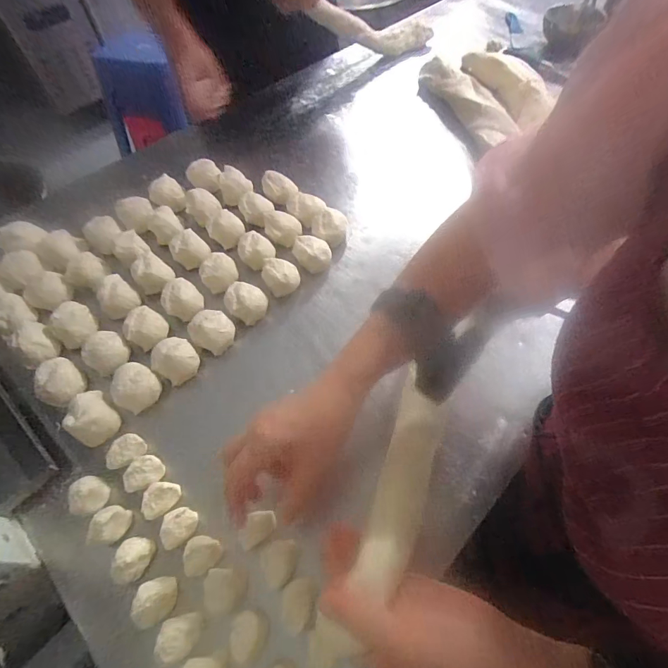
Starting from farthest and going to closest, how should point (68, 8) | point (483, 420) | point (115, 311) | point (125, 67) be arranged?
point (68, 8), point (125, 67), point (115, 311), point (483, 420)

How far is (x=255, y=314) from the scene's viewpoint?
504 millimetres

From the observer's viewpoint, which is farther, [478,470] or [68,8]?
[68,8]

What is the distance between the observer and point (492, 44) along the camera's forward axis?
2.857ft

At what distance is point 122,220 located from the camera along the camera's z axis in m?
0.588

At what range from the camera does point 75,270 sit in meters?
0.540

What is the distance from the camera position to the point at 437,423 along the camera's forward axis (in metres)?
0.390

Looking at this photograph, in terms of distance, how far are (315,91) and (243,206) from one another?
1.336 feet

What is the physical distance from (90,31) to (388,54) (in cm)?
150.6

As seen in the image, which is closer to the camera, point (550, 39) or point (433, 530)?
point (433, 530)

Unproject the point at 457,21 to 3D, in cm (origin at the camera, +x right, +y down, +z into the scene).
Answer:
(33.0, -83.0, 104.3)

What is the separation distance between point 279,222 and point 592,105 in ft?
1.428

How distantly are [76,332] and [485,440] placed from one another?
0.493 meters

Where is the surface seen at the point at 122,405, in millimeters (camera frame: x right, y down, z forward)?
(-231, 78, 445)

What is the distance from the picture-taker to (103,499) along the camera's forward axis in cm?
41.2

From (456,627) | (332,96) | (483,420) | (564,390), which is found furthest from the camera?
(332,96)

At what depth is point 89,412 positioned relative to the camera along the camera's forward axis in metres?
0.427

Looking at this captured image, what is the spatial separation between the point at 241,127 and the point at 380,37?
40.4 cm

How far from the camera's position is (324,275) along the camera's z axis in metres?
0.549

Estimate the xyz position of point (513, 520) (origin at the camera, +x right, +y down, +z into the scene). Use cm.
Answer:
(18.0, 18.6, 39.2)

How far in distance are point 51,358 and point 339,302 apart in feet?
1.156

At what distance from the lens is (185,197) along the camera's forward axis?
0.601 metres

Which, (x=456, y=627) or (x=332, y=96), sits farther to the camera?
(x=332, y=96)
